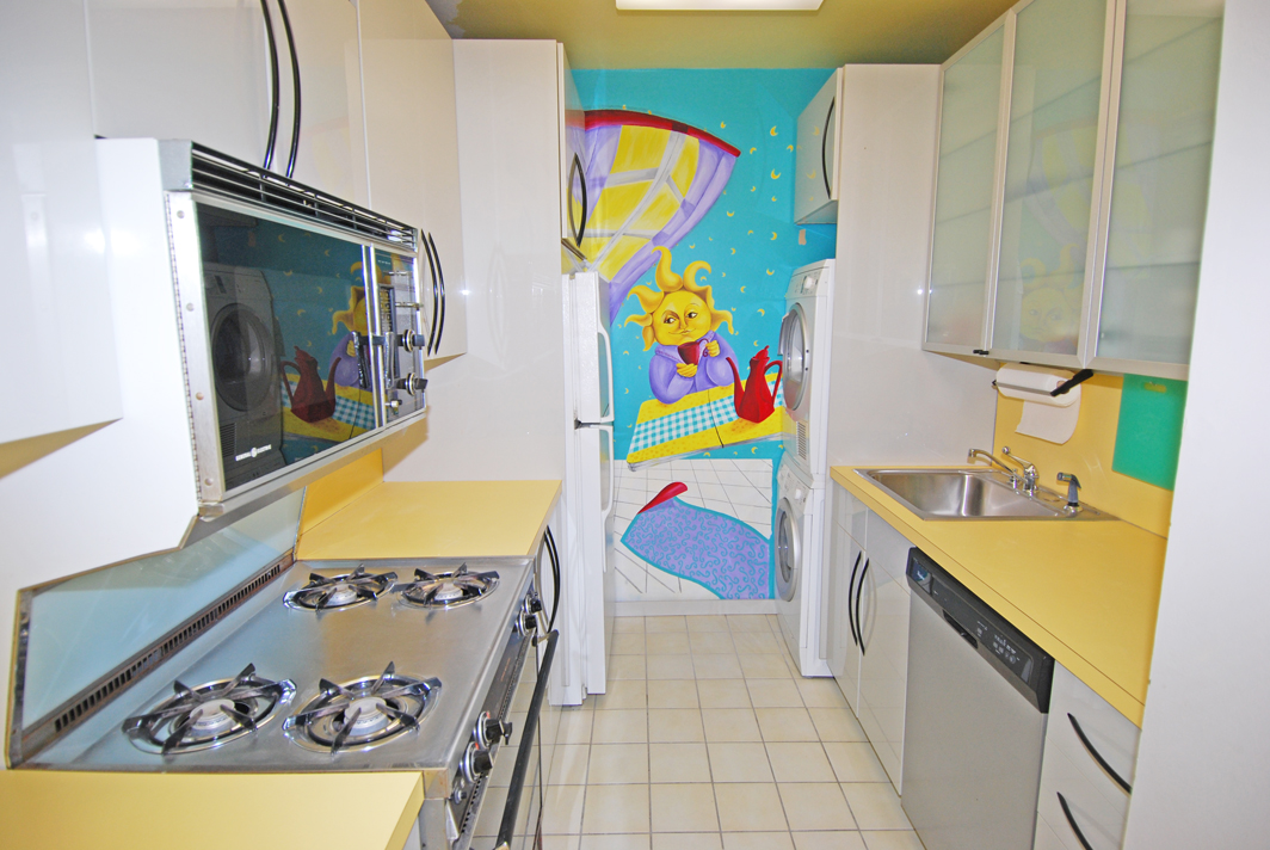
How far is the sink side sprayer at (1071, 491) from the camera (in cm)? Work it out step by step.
Endpoints: (1061, 472), (1074, 510)
Physical size ≈ 11.8 cm
Apparent size = √((1074 − 1061)² + (510 − 472)²) = 40 px
Focal length ≈ 640 px
Depth = focal length × physical size ÷ apparent size = 640 × 11.8 ÷ 40 = 188.8 cm
